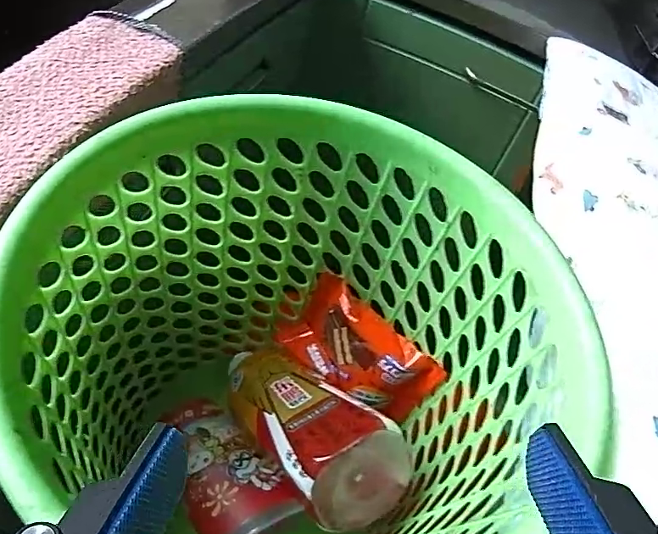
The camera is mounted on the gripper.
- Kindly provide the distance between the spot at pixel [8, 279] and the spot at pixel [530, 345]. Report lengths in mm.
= 244
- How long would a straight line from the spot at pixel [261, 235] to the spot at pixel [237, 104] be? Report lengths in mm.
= 94
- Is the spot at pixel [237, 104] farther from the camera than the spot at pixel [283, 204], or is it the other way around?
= spot at pixel [283, 204]
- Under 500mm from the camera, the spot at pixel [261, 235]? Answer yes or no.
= yes
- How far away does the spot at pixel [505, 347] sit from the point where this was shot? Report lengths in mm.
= 273
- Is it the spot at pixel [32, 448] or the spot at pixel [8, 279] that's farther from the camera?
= spot at pixel [8, 279]
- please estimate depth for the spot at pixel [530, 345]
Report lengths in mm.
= 255
